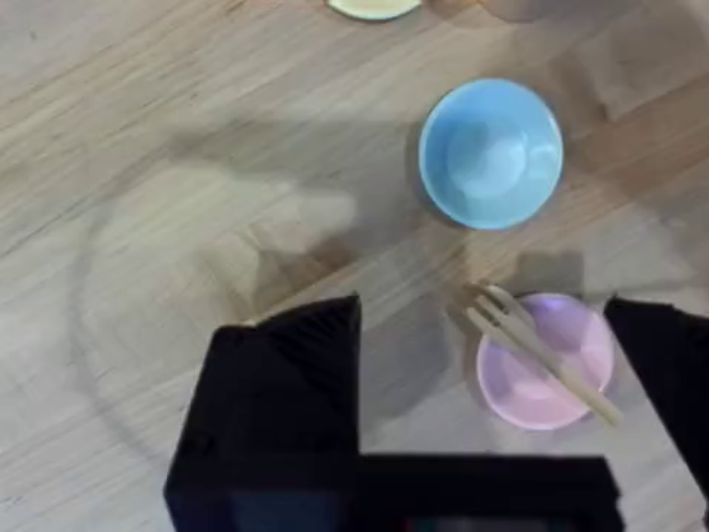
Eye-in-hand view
Q: From the camera's point of view, which is nearer: the light blue plate located at (489, 152) or the point at (245, 498)?
A: the point at (245, 498)
Q: How far is the wooden fork located at (542, 355) from where the picture was taken?
A: 301 mm
Q: When you look at this photo, can you tell me which of the two, the point at (268, 491) or the point at (226, 240), is positioned farther away from the camera that took it?
A: the point at (226, 240)
